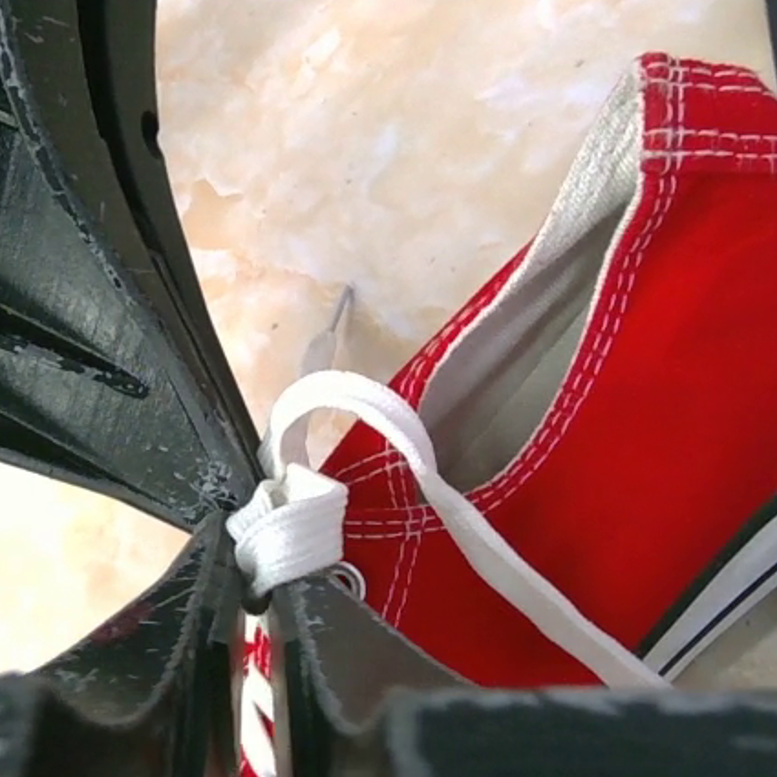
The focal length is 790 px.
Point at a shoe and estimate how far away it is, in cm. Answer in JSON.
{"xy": [668, 397], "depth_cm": 12.8}
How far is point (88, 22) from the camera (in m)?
0.137
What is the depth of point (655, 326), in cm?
12.8
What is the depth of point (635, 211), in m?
0.122
